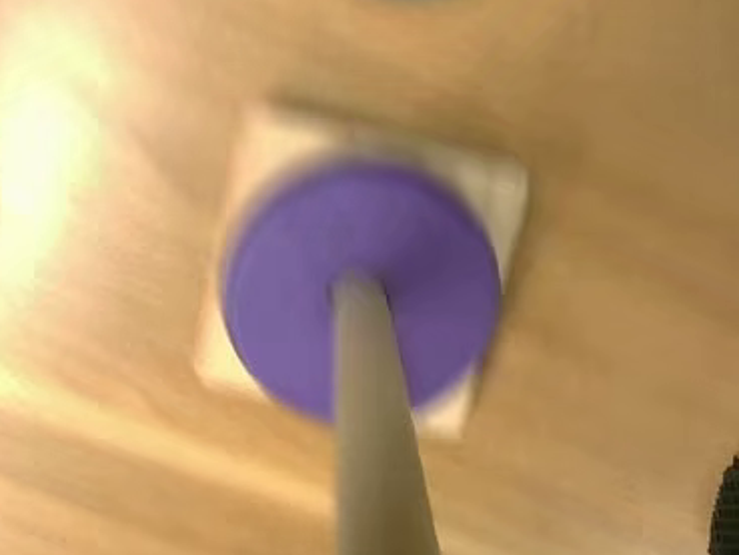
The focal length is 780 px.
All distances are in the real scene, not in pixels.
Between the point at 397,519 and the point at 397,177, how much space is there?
111 mm

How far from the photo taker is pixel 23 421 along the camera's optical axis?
26.0cm

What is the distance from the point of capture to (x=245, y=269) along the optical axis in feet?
0.689

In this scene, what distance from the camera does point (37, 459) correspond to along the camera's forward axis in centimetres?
26.4

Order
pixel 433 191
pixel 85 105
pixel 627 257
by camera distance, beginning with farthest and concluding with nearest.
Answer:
pixel 627 257, pixel 85 105, pixel 433 191

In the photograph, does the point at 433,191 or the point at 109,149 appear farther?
the point at 109,149

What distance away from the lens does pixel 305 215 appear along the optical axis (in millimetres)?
206

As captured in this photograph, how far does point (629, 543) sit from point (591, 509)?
0.020 meters

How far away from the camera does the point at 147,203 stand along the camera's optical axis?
0.787 feet

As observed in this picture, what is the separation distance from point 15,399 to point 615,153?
8.28 inches

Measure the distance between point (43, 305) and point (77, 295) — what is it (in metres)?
0.012

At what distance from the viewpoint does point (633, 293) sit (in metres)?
0.255

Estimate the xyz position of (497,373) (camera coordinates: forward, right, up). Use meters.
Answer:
(0.262, 0.042, -0.031)

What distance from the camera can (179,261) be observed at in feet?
0.807

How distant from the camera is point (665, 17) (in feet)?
0.753

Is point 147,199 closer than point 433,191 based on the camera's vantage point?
No

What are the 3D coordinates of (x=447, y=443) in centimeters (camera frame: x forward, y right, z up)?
(26.8, 2.6, -5.6)

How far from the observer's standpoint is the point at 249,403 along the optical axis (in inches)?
10.28

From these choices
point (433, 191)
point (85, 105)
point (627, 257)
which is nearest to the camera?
point (433, 191)

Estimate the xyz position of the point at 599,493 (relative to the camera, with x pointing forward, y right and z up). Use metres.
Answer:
(0.276, 0.079, -0.074)

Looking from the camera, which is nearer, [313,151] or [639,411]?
[313,151]

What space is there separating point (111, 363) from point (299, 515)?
0.083 m

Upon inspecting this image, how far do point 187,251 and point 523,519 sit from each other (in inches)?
5.83
